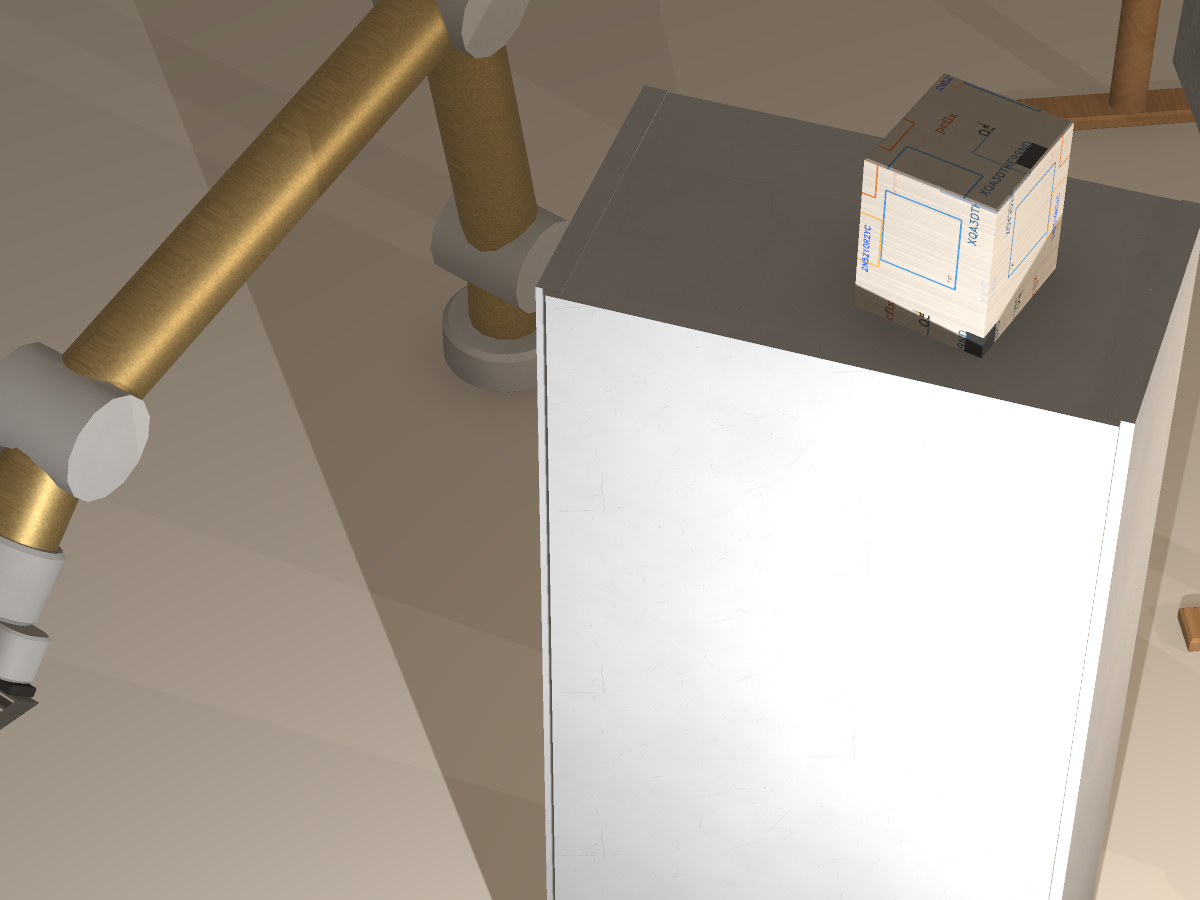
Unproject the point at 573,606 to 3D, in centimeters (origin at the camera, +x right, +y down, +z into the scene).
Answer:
(-1.3, 7.6, 162.1)

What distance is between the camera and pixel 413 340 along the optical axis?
7.569 feet

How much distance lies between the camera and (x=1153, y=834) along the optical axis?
6.546ft

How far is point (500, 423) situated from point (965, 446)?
32.18 inches

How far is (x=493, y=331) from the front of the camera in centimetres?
225.3

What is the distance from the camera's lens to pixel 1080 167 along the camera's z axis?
244.0cm

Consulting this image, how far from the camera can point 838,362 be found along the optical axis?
4.771ft

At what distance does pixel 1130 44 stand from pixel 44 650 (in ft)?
3.137

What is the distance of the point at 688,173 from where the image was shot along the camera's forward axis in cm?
154.6

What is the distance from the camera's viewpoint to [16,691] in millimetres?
1903

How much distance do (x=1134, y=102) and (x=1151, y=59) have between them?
36 millimetres

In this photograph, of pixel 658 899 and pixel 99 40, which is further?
pixel 99 40

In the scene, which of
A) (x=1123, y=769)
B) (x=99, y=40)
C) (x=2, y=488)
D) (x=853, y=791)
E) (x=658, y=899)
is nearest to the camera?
(x=853, y=791)

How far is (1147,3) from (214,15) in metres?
0.709

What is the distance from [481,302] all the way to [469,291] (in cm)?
1.6

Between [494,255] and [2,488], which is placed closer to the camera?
[2,488]

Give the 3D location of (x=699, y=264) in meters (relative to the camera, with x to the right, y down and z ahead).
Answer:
(0.045, -0.083, 1.500)

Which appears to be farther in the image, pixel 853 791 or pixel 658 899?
pixel 658 899

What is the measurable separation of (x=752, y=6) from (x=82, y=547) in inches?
28.88

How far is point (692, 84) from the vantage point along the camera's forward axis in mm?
2510

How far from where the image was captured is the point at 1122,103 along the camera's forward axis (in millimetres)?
2459

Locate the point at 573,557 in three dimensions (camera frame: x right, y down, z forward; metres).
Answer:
(-0.013, 0.051, 1.597)

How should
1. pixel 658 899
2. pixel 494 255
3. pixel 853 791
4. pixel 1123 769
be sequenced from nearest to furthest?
1. pixel 853 791
2. pixel 658 899
3. pixel 1123 769
4. pixel 494 255
